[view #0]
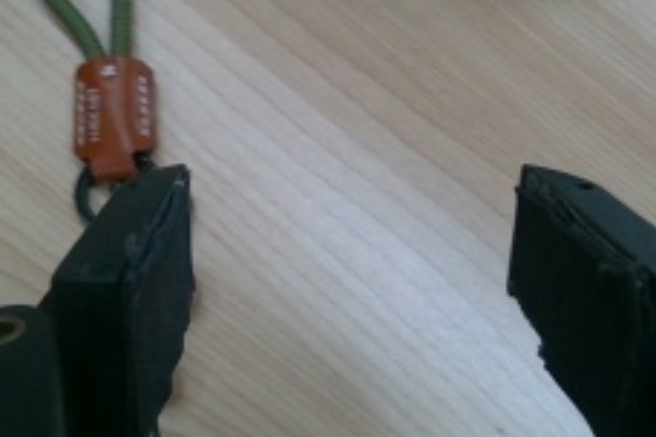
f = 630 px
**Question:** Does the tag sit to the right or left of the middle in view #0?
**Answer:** left

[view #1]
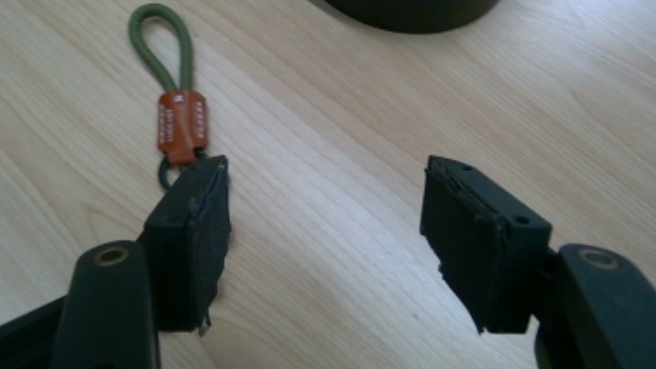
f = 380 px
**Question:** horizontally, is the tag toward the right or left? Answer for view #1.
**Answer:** left

